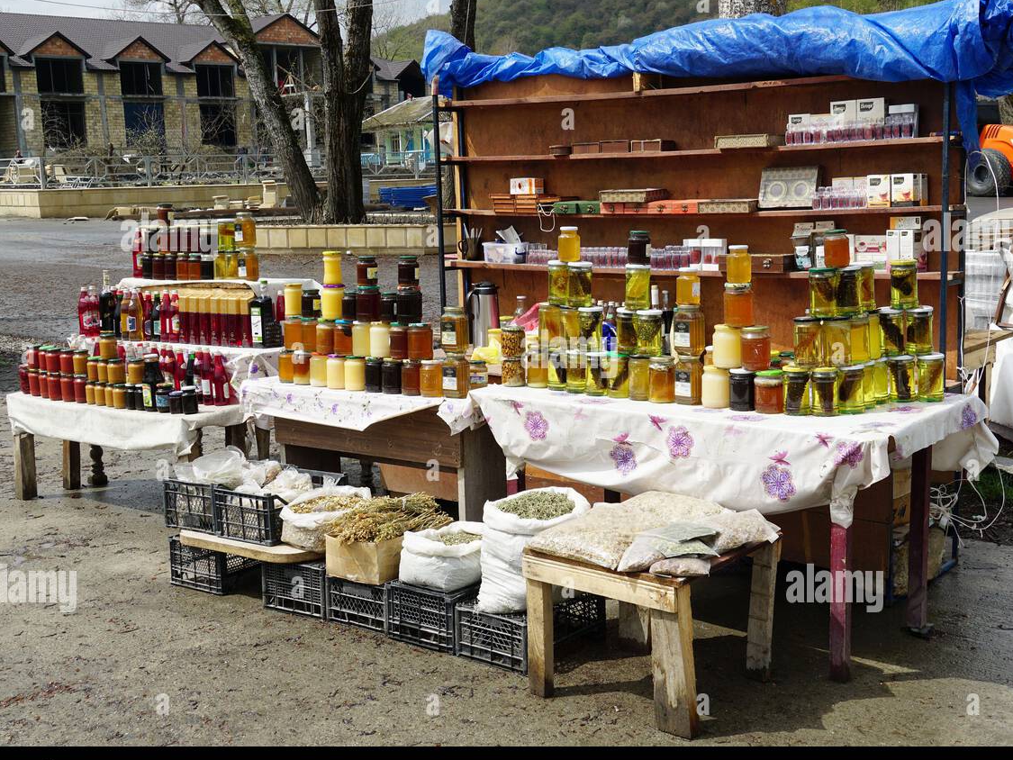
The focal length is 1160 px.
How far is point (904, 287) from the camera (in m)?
4.93
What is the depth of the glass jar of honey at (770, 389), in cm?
471.9
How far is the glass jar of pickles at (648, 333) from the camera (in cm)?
509.4
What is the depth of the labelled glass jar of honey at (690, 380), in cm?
496.1
